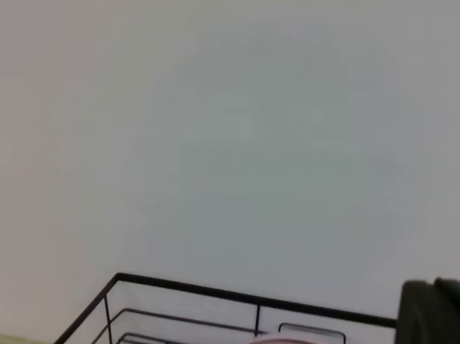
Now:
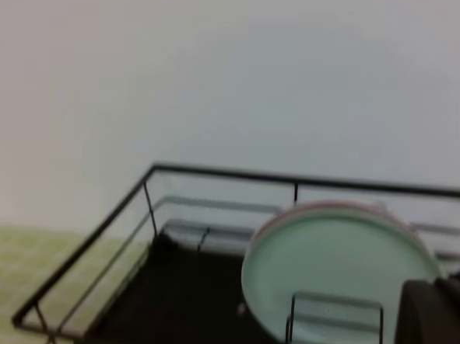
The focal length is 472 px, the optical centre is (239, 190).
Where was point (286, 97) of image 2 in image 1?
[253, 222]
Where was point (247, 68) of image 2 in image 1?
[217, 194]
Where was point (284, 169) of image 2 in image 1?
[247, 289]
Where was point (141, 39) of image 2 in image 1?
[118, 159]
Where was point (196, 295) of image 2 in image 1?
out of view
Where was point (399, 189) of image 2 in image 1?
[357, 317]
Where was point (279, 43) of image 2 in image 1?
[248, 175]
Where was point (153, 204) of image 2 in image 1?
[112, 317]
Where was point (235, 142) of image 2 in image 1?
[200, 260]
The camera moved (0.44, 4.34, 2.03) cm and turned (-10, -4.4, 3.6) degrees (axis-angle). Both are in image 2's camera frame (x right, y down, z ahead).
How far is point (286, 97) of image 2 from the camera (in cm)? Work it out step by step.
Match in image 1: (253, 222)
Lens distortion: small
Corrected for the turn = (253, 222) rotated by (10, 4.4, -3.6) degrees = (289, 137)
Shift in y = 137 - 97 = 40 px
Pixels from centre = 137 - 190 = -53 px
Depth = (focal length × move down - pixels from centre × move ahead) / shift = (472 × 4.34 - (-53) × 2.03) / 40 = (2048.48 - (-107.59)) / 40 = 2156.07 / 40 = 53.9 cm
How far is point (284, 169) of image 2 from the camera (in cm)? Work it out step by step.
Match in image 1: (247, 289)
Lens distortion: small
Corrected for the turn = (247, 289) rotated by (10, 4.4, -3.6) degrees = (286, 204)
Shift in y = 204 - 169 = 35 px
Pixels from centre = 204 - 190 = 14 px
Depth = (focal length × move down - pixels from centre × move ahead) / shift = (472 × 4.34 - 14 × 2.03) / 35 = (2048.48 - 28.42) / 35 = 2020.06 / 35 = 57.7 cm
